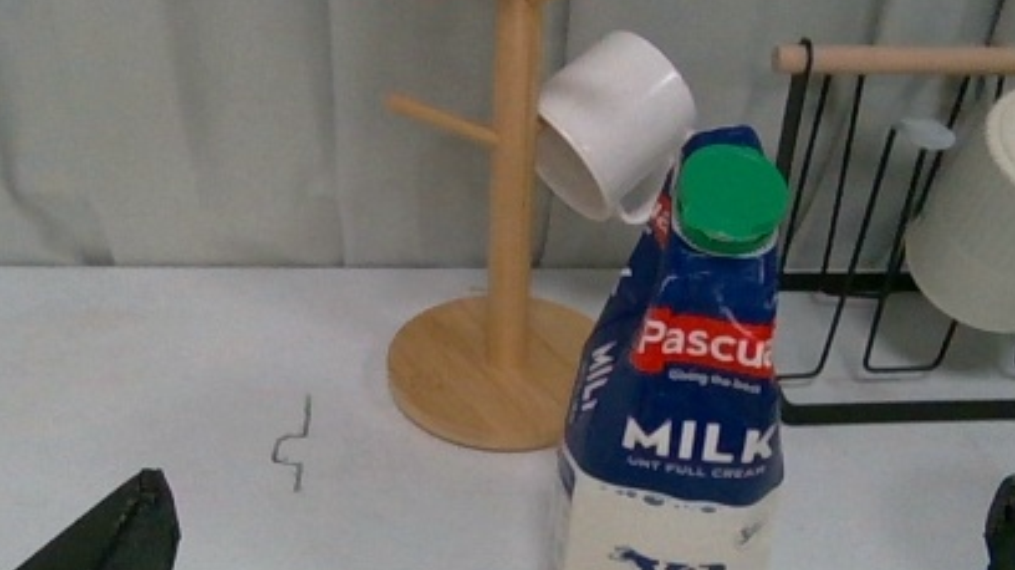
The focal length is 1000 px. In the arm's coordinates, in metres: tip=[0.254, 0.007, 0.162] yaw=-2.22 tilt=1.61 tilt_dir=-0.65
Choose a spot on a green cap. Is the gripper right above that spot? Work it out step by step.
Green cap: at (730, 185)
Where the gripper would land: below the image
Offset right in the image ~ 0.065 m
Offset up in the image ~ 0.175 m
Image right, in the arm's axes = (cos(yaw), sin(yaw)) = (cos(-2.22), sin(-2.22)) = (-0.605, -0.797)
Image up, in the arm's axes = (-sin(yaw), cos(yaw)) = (0.797, -0.605)
Move = offset right * image right + offset up * image up = 0.065 * (-0.605, -0.797) + 0.175 * (0.797, -0.605) = (0.100, -0.158) m
Target = tip + move = (0.254, 0.007) + (0.100, -0.158) = (0.354, -0.151) m
Distance to move = sqrt(0.100**2 + (-0.158)**2) = 0.187 m
Lined up (within 0.02 m)? 0.187 >= 0.02, so no
